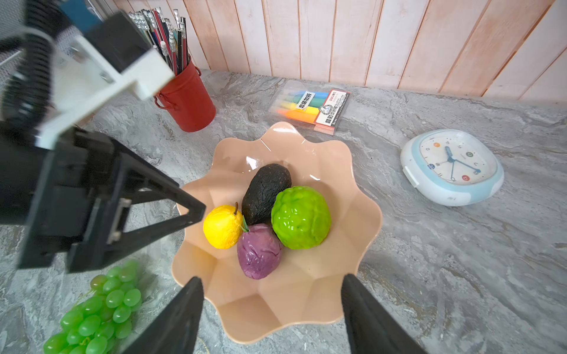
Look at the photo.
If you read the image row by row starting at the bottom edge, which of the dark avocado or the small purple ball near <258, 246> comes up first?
the small purple ball
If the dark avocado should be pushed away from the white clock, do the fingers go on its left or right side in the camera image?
right
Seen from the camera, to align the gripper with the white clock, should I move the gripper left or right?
right
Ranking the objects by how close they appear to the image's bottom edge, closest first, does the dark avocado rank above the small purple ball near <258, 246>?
no
